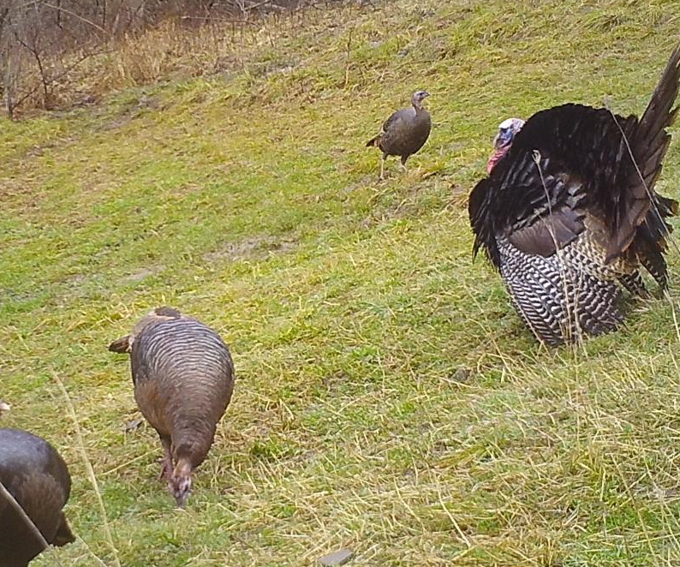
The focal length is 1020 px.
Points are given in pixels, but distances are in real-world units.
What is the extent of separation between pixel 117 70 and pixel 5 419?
34.9 ft

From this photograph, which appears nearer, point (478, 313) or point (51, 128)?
point (478, 313)

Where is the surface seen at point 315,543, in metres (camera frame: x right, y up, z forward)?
(-0.08, -0.86, 3.37)

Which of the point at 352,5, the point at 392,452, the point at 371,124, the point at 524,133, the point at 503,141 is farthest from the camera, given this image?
the point at 352,5

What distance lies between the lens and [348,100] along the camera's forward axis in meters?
12.9

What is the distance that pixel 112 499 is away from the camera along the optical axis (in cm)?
452

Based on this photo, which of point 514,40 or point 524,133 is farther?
point 514,40

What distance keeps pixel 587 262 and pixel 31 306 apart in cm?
510

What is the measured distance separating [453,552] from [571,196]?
7.35 feet

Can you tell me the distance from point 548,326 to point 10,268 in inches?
235

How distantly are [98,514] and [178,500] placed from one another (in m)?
0.46

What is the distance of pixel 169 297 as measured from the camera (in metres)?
7.81

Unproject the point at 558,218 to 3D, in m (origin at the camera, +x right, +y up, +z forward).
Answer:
(1.03, 0.30, 4.78)

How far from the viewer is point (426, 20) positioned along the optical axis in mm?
14704

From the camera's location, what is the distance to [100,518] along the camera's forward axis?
4.31 metres

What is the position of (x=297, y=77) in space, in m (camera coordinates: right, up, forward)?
(-0.57, 2.79, 13.75)

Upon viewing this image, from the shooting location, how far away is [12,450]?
3.42m

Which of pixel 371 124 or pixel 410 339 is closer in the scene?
pixel 410 339

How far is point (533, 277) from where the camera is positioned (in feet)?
15.6

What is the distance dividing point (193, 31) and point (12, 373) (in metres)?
10.9

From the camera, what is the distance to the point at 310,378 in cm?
529

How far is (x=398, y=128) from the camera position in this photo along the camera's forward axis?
9.57 m

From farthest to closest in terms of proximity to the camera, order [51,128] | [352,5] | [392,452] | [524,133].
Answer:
[352,5] → [51,128] → [524,133] → [392,452]
